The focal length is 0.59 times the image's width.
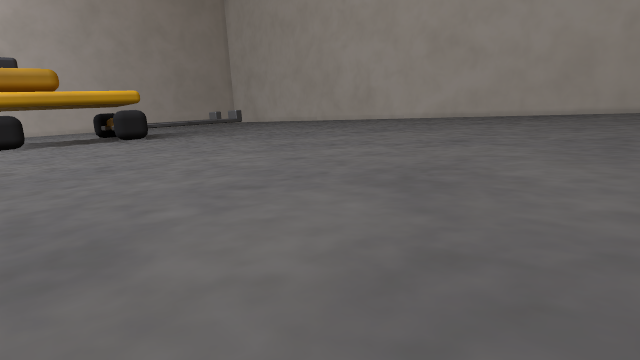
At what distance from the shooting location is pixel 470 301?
0.23 metres

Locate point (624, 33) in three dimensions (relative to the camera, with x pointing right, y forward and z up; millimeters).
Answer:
(1659, 2095, 798)

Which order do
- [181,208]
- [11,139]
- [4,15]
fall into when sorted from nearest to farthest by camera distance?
[181,208], [11,139], [4,15]

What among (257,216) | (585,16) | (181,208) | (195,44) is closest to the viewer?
(257,216)

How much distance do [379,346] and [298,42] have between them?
4.44m

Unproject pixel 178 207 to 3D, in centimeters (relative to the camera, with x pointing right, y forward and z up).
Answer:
(-18.9, 51.2, -3.7)

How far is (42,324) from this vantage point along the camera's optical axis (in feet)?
0.76

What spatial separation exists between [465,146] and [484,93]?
1.98 m

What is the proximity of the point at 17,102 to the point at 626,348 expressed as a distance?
258.3 cm

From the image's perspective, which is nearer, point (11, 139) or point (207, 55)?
point (11, 139)

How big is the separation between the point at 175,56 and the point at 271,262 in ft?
18.00

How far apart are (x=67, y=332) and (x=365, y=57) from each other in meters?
3.62

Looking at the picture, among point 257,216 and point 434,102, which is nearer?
point 257,216

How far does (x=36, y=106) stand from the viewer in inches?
82.54

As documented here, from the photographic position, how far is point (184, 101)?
5.29 meters

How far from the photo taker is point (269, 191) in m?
0.58

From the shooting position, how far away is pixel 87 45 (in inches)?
177.89

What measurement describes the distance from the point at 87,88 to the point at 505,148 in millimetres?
4953

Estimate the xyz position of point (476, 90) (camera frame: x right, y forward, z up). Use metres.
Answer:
(1.138, 2.795, 0.651)

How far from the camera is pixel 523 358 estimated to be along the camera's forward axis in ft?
0.58

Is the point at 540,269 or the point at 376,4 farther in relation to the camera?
the point at 376,4

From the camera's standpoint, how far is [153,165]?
0.99 m

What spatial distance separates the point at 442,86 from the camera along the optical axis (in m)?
3.00
